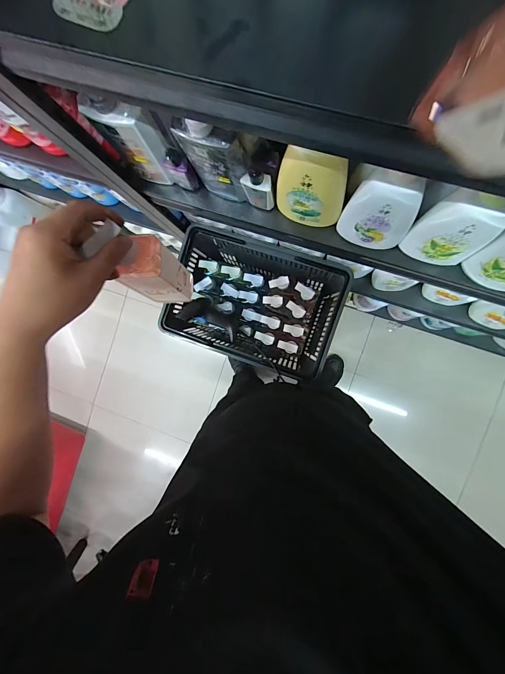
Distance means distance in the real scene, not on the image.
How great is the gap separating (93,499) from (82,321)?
3.169 ft

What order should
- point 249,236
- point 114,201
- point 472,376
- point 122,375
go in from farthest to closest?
1. point 122,375
2. point 472,376
3. point 114,201
4. point 249,236

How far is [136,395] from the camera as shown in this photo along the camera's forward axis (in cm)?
171.5

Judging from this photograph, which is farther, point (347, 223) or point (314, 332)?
point (314, 332)

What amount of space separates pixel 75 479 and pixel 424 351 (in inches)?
74.33

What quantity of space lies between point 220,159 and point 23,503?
49.7 centimetres

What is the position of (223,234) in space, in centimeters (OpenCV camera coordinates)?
(-8.1, -29.0, 85.2)

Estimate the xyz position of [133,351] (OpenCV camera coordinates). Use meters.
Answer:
(-0.661, 0.081, 1.663)

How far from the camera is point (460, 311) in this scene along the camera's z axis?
2.818ft

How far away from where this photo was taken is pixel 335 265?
77.4cm

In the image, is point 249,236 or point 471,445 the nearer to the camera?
point 249,236

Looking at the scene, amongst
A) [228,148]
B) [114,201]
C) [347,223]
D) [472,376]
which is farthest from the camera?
[472,376]

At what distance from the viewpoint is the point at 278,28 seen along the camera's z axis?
29.0 cm

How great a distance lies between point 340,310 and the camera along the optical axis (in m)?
0.778

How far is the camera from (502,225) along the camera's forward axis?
0.388 meters

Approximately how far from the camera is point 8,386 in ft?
0.958

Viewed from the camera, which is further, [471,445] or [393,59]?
[471,445]

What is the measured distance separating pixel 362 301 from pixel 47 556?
1.188 m

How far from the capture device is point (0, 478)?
0.291 meters

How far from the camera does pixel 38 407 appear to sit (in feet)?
1.021

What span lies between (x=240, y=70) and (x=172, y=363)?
5.111 feet

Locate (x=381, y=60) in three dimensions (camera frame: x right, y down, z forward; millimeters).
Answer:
(119, -255, 278)

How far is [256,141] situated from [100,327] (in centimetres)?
137.0
